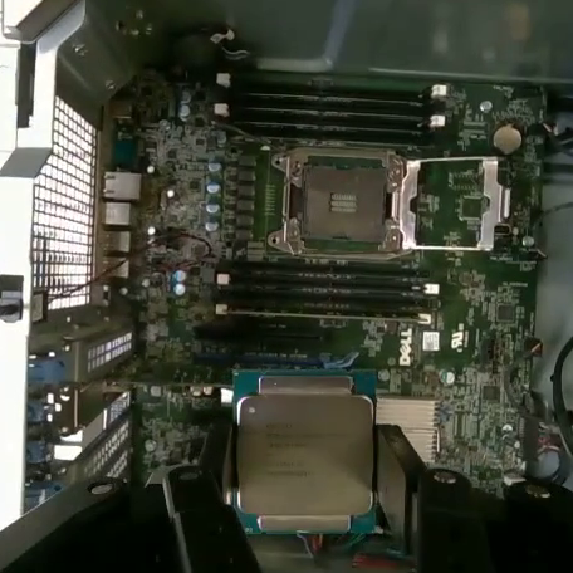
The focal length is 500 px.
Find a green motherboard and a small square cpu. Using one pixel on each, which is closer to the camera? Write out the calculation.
Green motherboard: at (248, 280), depth ≈ 34.7 cm
Small square cpu: at (304, 460), depth ≈ 15.6 cm
Compare the depths: 15.6 < 34.7
Closer: small square cpu
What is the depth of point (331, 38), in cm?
30.4
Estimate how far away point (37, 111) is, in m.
0.215
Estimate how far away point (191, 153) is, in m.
0.349
